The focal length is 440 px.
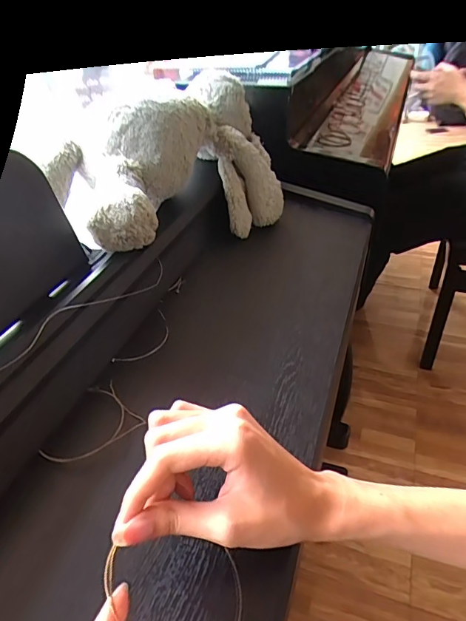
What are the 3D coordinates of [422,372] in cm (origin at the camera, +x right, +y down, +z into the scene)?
(60.6, 19.7, 139.2)

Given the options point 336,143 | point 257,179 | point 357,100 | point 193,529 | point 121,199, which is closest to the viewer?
point 193,529

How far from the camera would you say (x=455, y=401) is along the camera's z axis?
130.3 cm

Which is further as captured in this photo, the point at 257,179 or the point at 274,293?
the point at 257,179

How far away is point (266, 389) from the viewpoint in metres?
0.395

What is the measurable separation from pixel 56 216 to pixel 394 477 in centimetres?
106.8

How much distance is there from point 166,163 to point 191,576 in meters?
0.398

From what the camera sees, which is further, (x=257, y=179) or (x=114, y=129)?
(x=257, y=179)

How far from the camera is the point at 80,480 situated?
32.0cm

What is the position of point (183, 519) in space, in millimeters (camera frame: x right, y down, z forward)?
(-28, 120, 250)

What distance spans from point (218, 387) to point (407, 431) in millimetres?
1012

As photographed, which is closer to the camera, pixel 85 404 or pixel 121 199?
pixel 85 404

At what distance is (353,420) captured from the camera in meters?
1.259

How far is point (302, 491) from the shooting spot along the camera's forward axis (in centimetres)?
26.9

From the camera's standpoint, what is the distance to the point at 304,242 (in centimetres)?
61.0

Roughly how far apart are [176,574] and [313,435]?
148 millimetres

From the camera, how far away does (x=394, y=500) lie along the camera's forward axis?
11.31 inches

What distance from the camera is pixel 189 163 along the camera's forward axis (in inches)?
20.52

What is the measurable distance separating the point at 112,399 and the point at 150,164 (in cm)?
25.9

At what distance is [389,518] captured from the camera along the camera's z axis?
0.279 m

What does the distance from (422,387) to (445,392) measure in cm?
6.6

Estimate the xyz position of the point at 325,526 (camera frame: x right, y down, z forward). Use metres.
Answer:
(0.057, 0.135, 0.272)

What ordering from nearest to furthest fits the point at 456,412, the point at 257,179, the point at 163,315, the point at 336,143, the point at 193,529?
the point at 193,529, the point at 163,315, the point at 257,179, the point at 336,143, the point at 456,412
